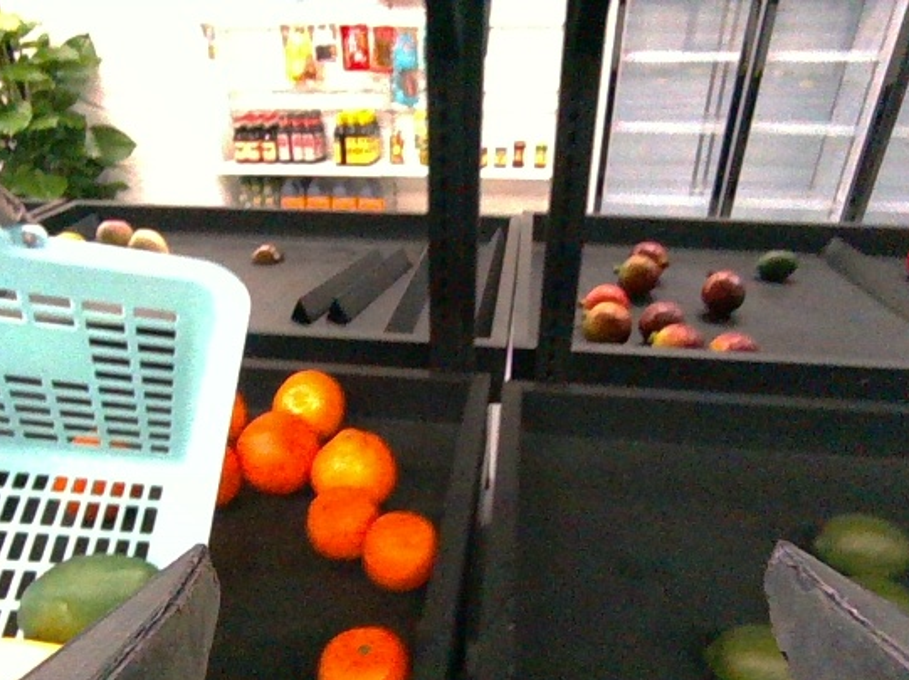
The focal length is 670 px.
[request] Along the tool's pointing axis, how far past the tip is the basket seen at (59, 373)?
a) 11.8 centimetres
b) 16.5 centimetres
c) 32.4 centimetres
d) 23.1 centimetres
[reply] c)
[request] teleop check: sideways distance from claw to the basket?
a) 25.3 centimetres left
b) 25.3 centimetres right
[reply] a)
